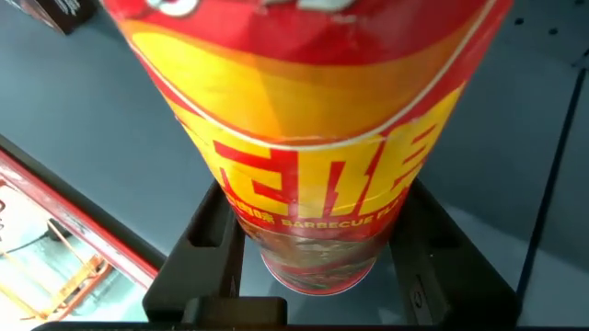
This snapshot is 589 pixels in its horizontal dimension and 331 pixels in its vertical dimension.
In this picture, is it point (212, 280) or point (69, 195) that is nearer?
point (212, 280)

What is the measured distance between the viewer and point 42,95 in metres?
0.261

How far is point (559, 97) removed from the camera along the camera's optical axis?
0.229 meters

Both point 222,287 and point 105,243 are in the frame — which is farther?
point 105,243

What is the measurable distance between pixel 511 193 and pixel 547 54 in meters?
0.138

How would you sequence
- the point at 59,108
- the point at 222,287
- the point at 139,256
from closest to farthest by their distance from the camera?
the point at 222,287
the point at 139,256
the point at 59,108

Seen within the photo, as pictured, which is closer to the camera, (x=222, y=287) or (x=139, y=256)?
(x=222, y=287)

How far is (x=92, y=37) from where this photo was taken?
0.931ft

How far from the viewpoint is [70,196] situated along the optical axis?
20.7cm

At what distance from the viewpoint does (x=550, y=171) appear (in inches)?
8.06

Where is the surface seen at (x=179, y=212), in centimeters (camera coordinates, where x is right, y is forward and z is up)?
(-7.6, 20.1, -3.2)

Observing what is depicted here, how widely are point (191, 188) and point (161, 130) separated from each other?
5.9cm

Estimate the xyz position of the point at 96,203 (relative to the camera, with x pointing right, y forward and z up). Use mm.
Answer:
(-137, 208, -27)

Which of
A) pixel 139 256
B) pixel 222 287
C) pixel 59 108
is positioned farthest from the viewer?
pixel 59 108

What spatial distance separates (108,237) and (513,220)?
262 millimetres

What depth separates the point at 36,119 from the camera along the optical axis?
24.9 centimetres

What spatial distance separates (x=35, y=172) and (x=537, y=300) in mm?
347

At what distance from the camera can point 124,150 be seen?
0.745 ft

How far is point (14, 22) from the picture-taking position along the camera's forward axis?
1.015 feet

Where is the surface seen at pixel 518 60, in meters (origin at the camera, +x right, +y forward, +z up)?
(0.191, 0.250, 0.089)

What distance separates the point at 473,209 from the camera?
0.652ft

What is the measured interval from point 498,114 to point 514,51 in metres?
0.073

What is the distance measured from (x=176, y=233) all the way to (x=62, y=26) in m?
0.244
